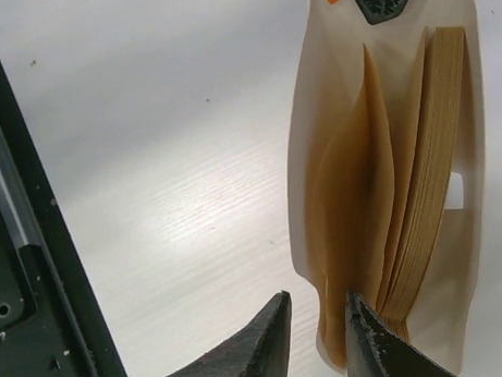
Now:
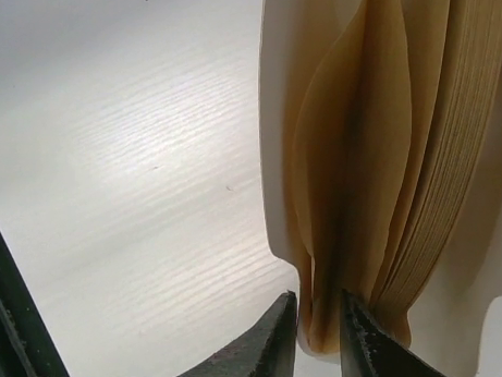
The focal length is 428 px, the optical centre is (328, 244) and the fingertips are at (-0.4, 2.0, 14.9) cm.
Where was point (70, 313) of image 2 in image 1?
[142, 350]
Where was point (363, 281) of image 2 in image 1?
[367, 293]
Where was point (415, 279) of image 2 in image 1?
[410, 290]
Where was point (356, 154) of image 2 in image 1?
[368, 204]
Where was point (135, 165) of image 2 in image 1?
[197, 226]
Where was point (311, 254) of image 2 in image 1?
[325, 274]
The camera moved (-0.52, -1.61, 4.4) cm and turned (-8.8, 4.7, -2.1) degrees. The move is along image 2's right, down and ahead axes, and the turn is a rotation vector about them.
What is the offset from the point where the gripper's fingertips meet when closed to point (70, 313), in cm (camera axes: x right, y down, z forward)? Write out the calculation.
In image 1: (142, 350)
Lens distortion: small
Without the rotation = (142, 350) rotated by (8.8, -4.7, 2.1) degrees = (101, 278)
Shift in y = 278 - 313 = -35 px
Pixels from centre = 278 - 244 = 34 px
Depth = (focal length · move down - pixels from centre · move ahead) / shift = (428 · (-1.61) - 34 · 4.4) / (-35) = (-689.08 - 149.6) / (-35) = -838.68 / (-35) = 24.0 cm
Right of the camera ≈ -14.7 cm
Down from the camera ≈ 3.9 cm
From the fingertips = (right, down, depth) - fingertips = (-14.7, 3.9, 24.0) - (-0.4, 2.0, 14.9) = (-14.3, 1.9, 9.1) cm
Would the fingertips close on that exact spot? no
